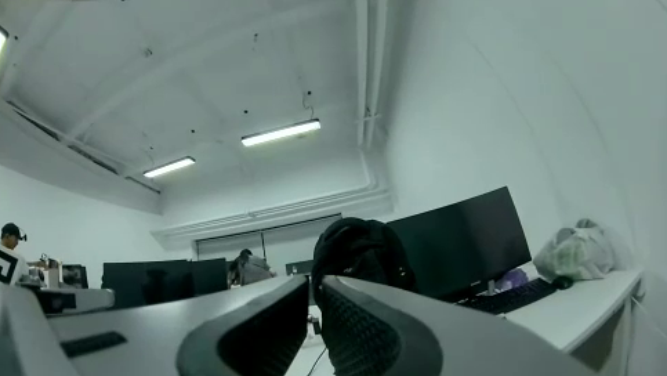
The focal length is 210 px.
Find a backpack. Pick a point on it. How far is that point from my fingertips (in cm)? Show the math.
Where the fingertips would meet: at (306, 278), depth ≈ 10.7 cm
Backpack: at (356, 249), depth ≈ 63.8 cm
Forward = object depth - fingertip depth = 63.8 - 10.7 = 53.1 cm
Right of the fingertips ≈ 12.5 cm
Down from the fingertips ≈ 16.7 cm
Straight-line distance = √(forward² + right² + down²) = √(53.1² + 12.5² + 16.7²) = 57.1 cm
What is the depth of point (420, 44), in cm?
149.7
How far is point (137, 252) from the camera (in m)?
3.517
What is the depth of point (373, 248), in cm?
61.8
